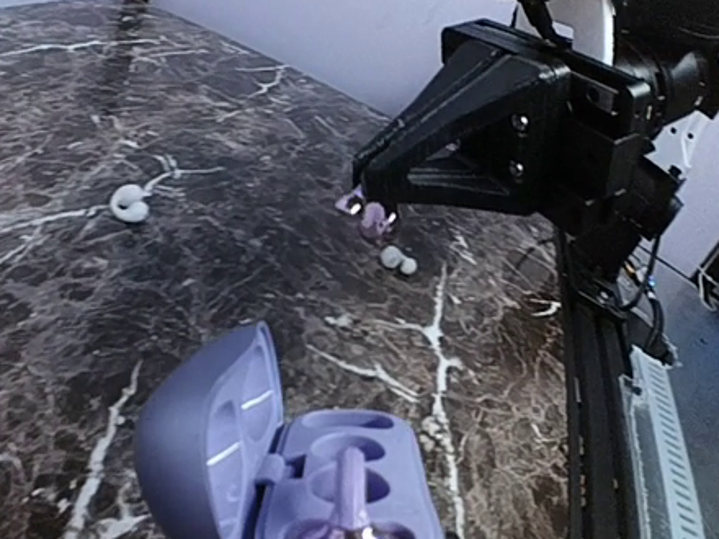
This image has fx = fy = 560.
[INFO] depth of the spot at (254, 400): 0.09 metres
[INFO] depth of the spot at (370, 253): 0.42 metres
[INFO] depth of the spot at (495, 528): 0.26 metres
